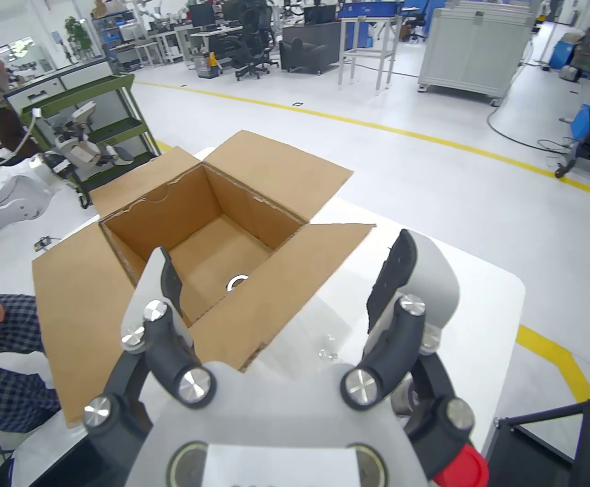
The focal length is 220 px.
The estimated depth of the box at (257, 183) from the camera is 39.8 centimetres.
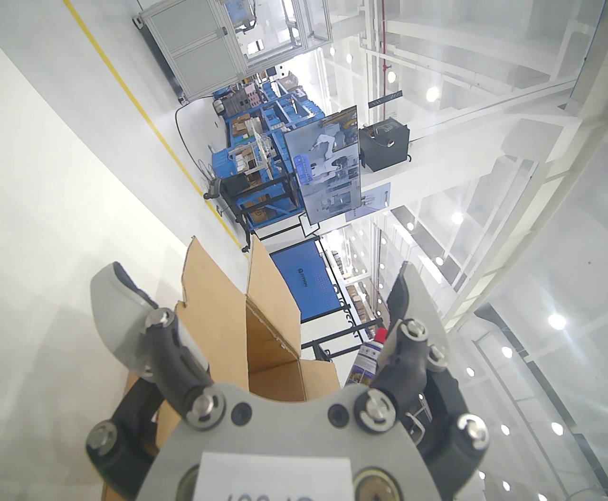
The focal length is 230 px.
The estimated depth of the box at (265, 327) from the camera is 37.6 centimetres.
